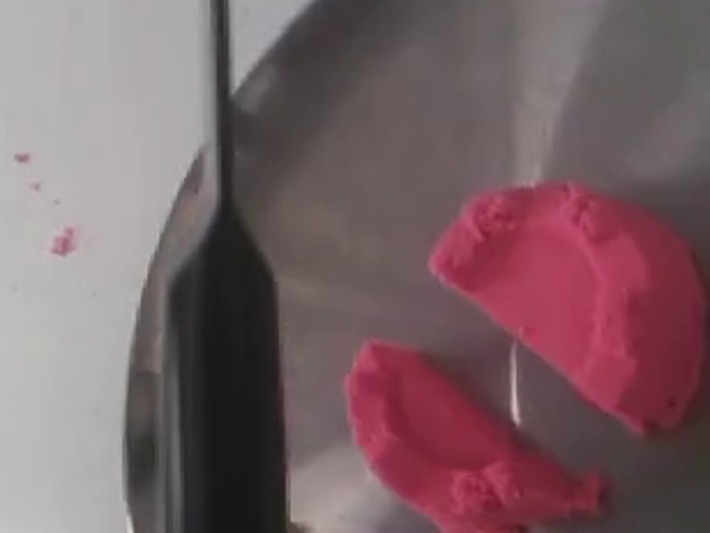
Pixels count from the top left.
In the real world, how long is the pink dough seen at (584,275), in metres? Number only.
0.069
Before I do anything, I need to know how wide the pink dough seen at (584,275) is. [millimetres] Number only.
40
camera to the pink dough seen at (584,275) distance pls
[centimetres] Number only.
26.4
